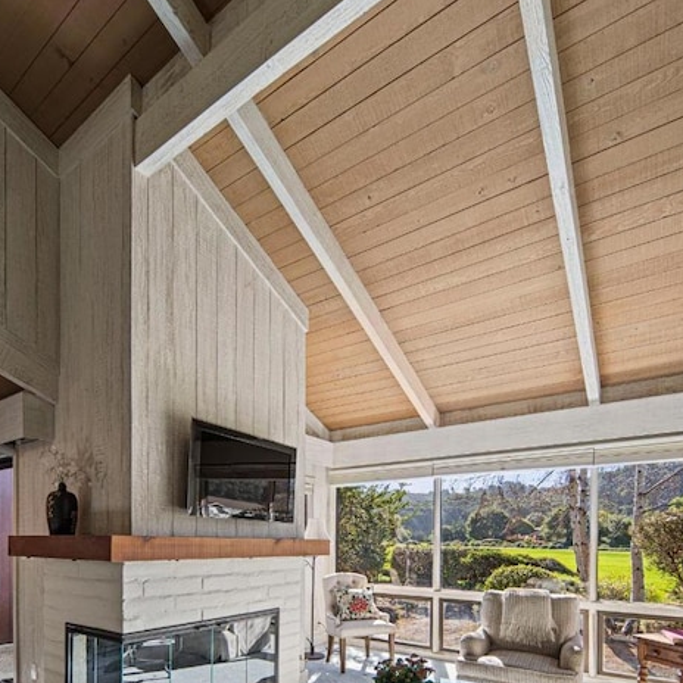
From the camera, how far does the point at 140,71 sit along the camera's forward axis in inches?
151

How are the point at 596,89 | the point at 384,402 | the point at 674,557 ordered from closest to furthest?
the point at 596,89
the point at 674,557
the point at 384,402

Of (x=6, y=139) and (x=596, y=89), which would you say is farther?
(x=6, y=139)

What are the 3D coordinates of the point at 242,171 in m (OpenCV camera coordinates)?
(-0.64, -1.09, 4.14)

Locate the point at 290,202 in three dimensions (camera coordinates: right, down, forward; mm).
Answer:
(-320, -876, 4068)

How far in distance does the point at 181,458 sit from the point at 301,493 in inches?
51.5

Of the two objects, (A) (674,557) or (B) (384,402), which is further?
(B) (384,402)

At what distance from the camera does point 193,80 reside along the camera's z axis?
3.39 metres

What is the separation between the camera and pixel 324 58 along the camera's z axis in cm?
339

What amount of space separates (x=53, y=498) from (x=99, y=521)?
12.6 inches

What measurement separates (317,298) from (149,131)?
184 cm

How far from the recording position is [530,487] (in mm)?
5633

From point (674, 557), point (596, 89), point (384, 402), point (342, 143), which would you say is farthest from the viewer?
point (384, 402)

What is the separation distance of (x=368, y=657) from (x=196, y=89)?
16.3ft

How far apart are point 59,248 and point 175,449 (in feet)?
5.43

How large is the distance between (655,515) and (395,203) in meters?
3.19

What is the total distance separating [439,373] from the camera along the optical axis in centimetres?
546

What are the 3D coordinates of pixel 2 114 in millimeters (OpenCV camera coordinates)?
(-2190, -1467, 4182)

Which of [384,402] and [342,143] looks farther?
[384,402]

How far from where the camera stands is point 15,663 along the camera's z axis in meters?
4.61

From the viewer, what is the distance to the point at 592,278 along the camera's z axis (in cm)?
418

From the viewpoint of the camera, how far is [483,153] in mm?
3616

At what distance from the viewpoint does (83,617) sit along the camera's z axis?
3606mm
